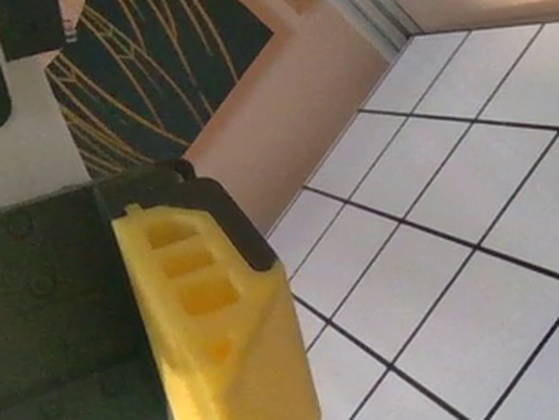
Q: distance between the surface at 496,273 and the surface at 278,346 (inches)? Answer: 14.4 inches
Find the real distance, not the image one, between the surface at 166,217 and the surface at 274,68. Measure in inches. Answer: 26.2 inches
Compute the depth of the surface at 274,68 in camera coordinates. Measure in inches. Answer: 31.6 inches
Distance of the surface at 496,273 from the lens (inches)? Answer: 18.2 inches
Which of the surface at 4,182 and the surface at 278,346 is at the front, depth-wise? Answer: The surface at 278,346
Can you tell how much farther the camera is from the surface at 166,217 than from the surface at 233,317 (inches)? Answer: 1.1 inches
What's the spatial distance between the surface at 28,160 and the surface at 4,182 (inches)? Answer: 0.3 inches
